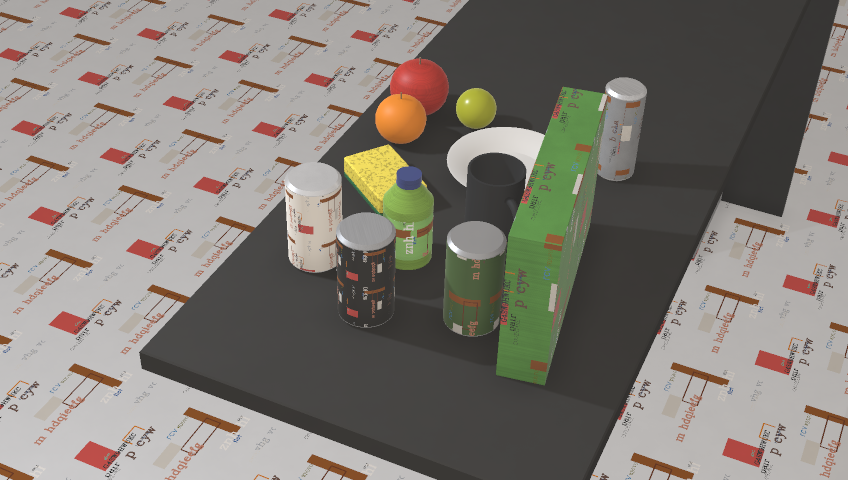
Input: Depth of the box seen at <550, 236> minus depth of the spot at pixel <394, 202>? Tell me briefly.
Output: Something like -0.21 metres.
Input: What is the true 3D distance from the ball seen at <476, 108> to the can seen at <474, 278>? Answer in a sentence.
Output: I'd say 0.42 metres.
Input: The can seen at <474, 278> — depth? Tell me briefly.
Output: 1.34 metres from the camera.
